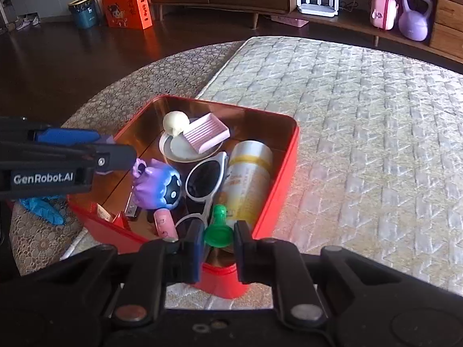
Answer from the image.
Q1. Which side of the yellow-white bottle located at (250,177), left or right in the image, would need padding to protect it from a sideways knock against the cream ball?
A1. left

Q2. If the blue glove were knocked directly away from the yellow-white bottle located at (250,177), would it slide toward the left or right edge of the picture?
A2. left

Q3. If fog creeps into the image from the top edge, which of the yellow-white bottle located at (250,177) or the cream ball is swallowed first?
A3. the cream ball

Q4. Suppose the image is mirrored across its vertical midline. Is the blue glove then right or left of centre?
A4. right

